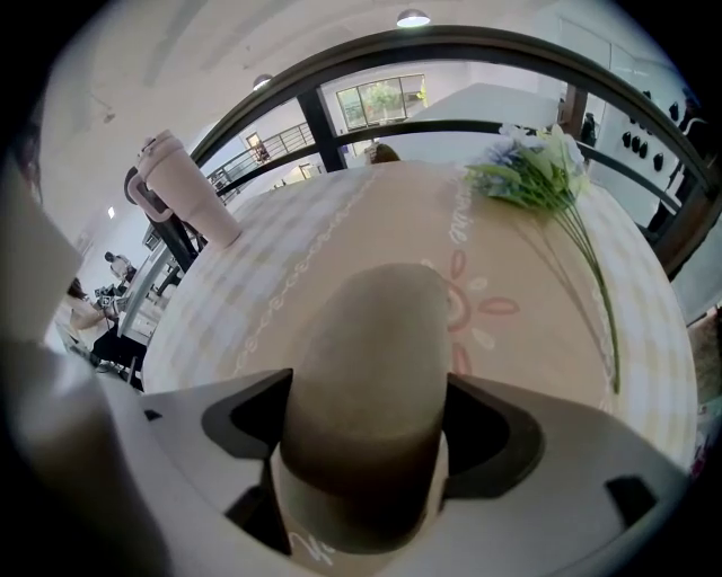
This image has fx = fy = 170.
Say how much deeper the point at x=319, y=140 sits than the point at x=438, y=165. (in inches) No need to be exact. Answer: Approx. 4 inches.
How far away from the viewer does the beige runner at x=451, y=242 sit (inches)? No need to be exact. Answer: Approx. 6 inches.
How far away does the point at x=322, y=219 sit from the point where this was shot (inches)? No need to be exact. Answer: Approx. 10 inches.
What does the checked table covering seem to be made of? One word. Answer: Fabric
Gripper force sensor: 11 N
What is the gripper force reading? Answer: The gripper force reading is 11 N.
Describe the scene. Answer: A gripper is over a round table with a checked cloth and a beige runner, with a rounded beige object between its jaws. A pale pink tumbler with a handle stands on the left and a bunch of flowers lies on the right. Behind the table are a dark railing and a bright indoor space with windows and people.
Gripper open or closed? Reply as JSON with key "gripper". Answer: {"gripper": "partly open"}
